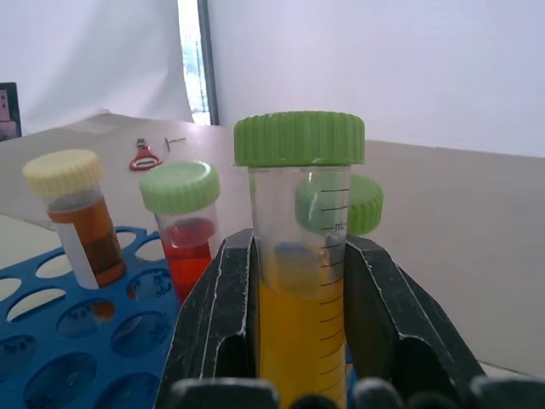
I want the one farther from the camera, the green cap seen at [299, 140] or the point at [181, 102].
(1) the point at [181, 102]
(2) the green cap seen at [299, 140]
1
Let me know the depth of the point at [277, 129].
(1) 2.1cm
(2) 3.2cm
(3) 4.8cm
(4) 7.4cm
4
Along the viewing direction, how far away is the point at [226, 286]?
(1) 25.9cm
(2) 3.4cm
(3) 6.7cm
(4) 13.2cm
3
Looking at this photo, what's the depth of the point at [324, 174]?
(1) 10.8cm
(2) 5.4cm
(3) 7.6cm
(4) 15.3cm
3
Please report the distance between the lens and the point at [340, 370].
(1) 9.5cm
(2) 13.4cm
1
